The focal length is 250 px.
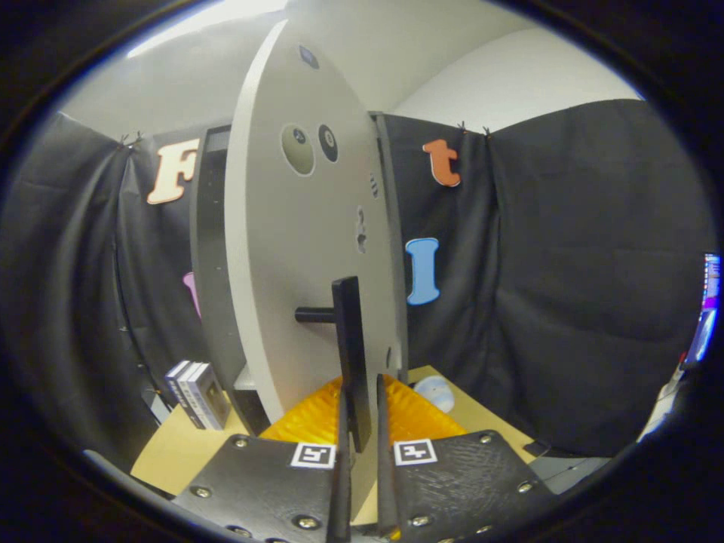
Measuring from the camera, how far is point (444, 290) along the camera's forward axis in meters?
0.992

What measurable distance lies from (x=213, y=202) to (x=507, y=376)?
53.81 inches

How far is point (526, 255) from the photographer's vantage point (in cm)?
90.1

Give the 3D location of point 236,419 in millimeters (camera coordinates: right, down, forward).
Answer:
(-427, 565, 605)

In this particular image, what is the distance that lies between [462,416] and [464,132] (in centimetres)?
137.6

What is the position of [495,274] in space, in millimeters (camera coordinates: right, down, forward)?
(629, 9, 1044)

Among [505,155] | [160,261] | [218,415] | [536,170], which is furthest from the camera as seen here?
[505,155]

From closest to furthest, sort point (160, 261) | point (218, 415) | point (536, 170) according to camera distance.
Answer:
1. point (218, 415)
2. point (160, 261)
3. point (536, 170)

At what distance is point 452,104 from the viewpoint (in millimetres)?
1130

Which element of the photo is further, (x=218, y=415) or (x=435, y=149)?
(x=435, y=149)

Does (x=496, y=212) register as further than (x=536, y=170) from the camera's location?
Yes

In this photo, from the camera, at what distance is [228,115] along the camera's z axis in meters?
0.631

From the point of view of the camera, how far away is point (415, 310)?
962 millimetres

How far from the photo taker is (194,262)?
344 mm

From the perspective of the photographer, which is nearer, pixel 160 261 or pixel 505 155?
pixel 160 261

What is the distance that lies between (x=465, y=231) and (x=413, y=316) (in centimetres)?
47.1

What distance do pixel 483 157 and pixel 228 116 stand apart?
1.140 metres

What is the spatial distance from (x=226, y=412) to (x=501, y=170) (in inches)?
63.96

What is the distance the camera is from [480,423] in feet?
1.802

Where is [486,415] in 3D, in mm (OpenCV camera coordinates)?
(397, 521, 585)

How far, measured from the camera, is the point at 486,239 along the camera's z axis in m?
1.022

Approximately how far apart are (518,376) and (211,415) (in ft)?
4.130

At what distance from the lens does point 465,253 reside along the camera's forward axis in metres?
0.991
